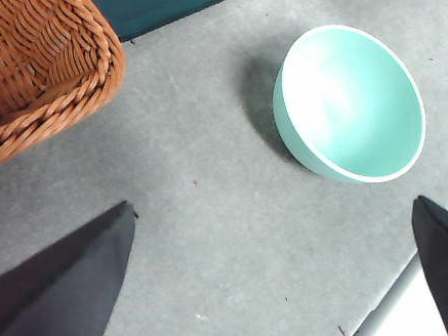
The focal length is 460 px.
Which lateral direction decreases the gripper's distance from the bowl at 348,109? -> Right.
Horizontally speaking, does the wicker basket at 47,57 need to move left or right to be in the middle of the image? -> Right.
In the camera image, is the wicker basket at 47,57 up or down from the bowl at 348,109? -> Up.
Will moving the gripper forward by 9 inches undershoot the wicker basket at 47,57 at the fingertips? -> No.
